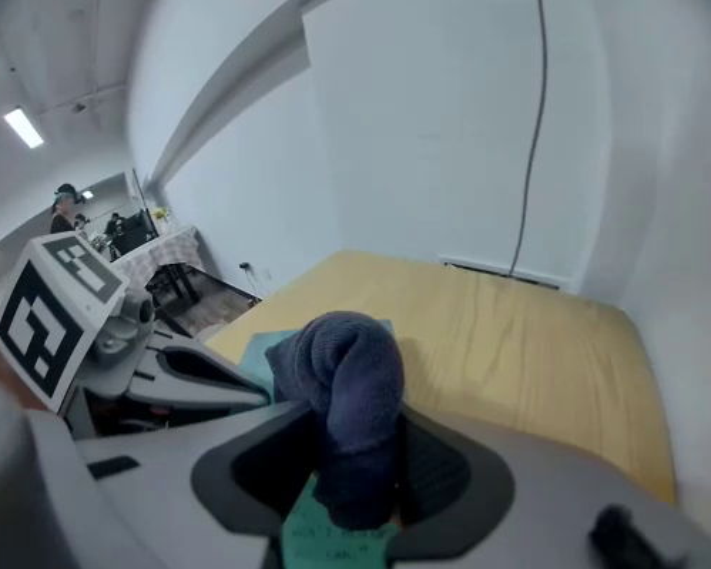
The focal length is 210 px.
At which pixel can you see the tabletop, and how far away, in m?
(536, 347), 0.216 m

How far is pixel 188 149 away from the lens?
1287 mm

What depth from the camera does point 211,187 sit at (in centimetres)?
132.5

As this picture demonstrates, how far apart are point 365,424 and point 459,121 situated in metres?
0.533

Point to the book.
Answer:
(335,565)

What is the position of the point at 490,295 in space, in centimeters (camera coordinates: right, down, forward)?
(21.3, 1.6, 30.8)

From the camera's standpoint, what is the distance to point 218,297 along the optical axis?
2.085 meters

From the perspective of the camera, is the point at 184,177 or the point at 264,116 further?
the point at 184,177

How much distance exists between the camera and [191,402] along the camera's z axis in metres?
0.104

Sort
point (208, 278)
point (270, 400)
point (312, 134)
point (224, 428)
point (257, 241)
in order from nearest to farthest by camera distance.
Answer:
1. point (224, 428)
2. point (270, 400)
3. point (312, 134)
4. point (257, 241)
5. point (208, 278)

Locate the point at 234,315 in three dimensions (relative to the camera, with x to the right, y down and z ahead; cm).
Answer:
(-109.9, 27.8, 178.1)

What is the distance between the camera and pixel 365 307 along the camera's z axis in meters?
0.320

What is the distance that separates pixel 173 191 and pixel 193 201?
720 mm

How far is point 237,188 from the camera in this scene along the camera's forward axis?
44.81 inches

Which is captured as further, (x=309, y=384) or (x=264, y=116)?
(x=264, y=116)

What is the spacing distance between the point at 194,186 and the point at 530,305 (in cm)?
222.2

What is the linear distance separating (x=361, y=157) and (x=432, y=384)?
1.850 feet

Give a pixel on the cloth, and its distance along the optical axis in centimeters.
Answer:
(351,368), 8.9 centimeters

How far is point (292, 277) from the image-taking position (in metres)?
1.229

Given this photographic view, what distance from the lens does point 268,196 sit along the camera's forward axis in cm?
100.1
